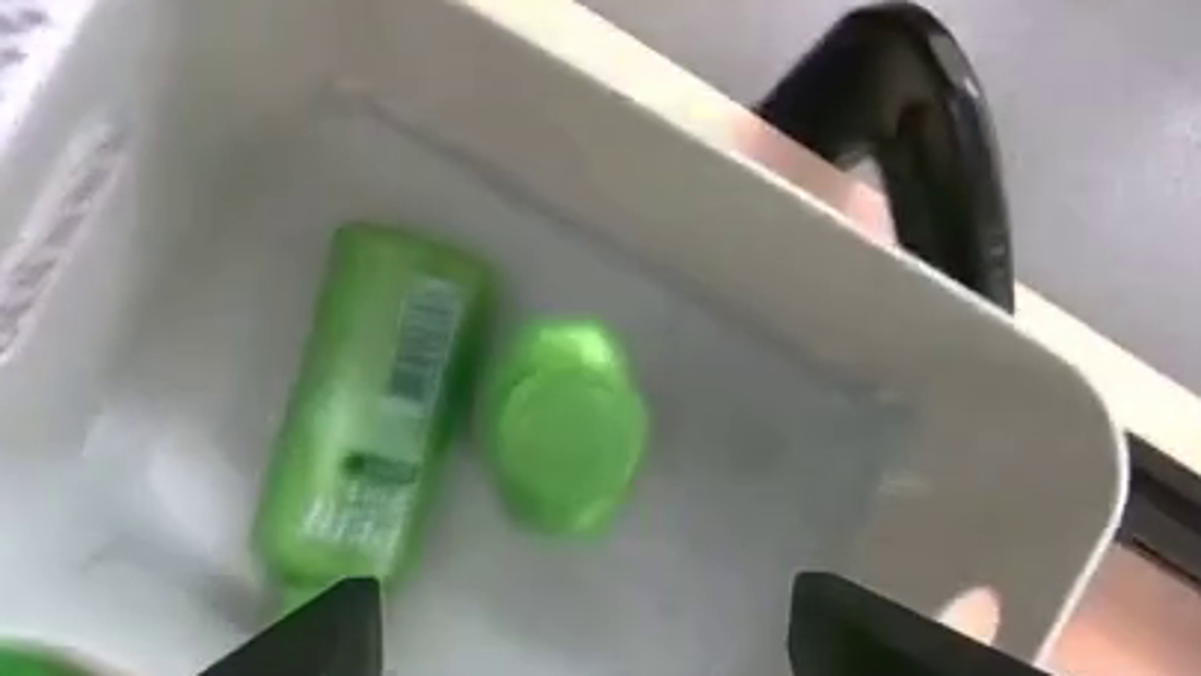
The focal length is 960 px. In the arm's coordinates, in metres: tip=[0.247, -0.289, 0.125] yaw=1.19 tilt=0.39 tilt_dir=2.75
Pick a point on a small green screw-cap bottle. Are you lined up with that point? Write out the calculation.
Small green screw-cap bottle: at (567, 416)
Where the gripper would land: (553, 533)
Error right in the image ~ -0.001 m
Error up in the image ~ 0.024 m
Image right, in the arm's axes = (cos(yaw), sin(yaw)) = (cos(1.19), sin(1.19)) = (0.372, 0.928)
Image up, in the arm's axes = (-sin(yaw), cos(yaw)) = (-0.928, 0.372)
Move = error right * image right + error up * image up = -0.001 * (0.372, 0.928) + 0.024 * (-0.928, 0.372) = (-0.023, 0.008) m
New position = tip + move = (0.247, -0.289) + (-0.023, 0.008) = (0.224, -0.281) m
Length of the move = sqrt((-0.023)**2 + 0.008**2) = 0.024 m
Lined up (within 0.02 m)? 0.024 >= 0.02, so no
